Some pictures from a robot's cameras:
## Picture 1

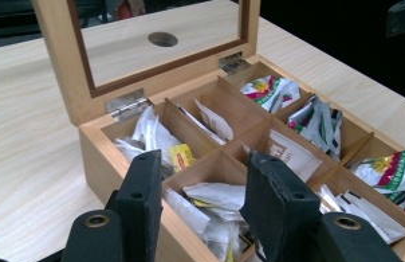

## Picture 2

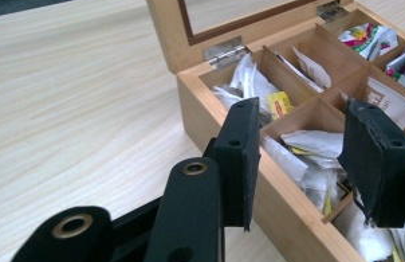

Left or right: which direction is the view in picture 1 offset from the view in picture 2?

right

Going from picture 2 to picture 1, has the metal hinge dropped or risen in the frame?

dropped

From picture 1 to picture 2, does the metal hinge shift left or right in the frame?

right

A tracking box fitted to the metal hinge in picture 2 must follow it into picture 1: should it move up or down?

down

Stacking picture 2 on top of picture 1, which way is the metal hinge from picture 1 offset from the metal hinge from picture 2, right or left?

left

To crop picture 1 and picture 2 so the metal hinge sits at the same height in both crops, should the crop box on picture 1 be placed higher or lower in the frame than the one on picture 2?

lower

